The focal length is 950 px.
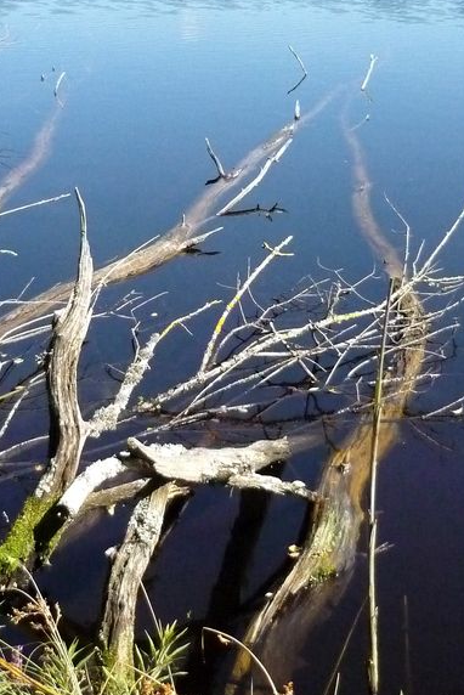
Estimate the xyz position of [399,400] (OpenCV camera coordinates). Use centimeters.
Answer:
(93, 29, 535)

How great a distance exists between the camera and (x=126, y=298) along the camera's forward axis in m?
6.37

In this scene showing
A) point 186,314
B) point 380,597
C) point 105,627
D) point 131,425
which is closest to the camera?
point 105,627

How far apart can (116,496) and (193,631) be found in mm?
617

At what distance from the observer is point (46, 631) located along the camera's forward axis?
367cm

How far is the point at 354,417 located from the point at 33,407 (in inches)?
67.9

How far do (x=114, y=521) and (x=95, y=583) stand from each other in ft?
1.36

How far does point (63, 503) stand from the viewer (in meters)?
3.61

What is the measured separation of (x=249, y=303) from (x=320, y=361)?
794mm

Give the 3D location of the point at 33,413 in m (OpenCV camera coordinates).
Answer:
(-1.05, 0.35, 5.08)

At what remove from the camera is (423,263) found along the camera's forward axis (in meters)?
7.01

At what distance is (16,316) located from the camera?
589 centimetres

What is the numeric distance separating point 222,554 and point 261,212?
4.26 meters

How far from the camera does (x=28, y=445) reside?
477 centimetres

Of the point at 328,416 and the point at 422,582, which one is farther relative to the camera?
the point at 328,416

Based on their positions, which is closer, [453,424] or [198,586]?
[198,586]

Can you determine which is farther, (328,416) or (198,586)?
(328,416)

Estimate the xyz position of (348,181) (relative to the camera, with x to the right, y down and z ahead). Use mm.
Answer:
(1065, -1521, 8650)

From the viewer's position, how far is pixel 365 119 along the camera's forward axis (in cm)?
1035

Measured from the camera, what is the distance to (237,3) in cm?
1583

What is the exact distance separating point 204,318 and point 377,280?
1.33 meters

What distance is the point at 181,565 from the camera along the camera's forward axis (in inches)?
165

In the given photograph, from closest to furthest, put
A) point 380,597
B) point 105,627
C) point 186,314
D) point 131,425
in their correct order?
point 105,627
point 380,597
point 131,425
point 186,314
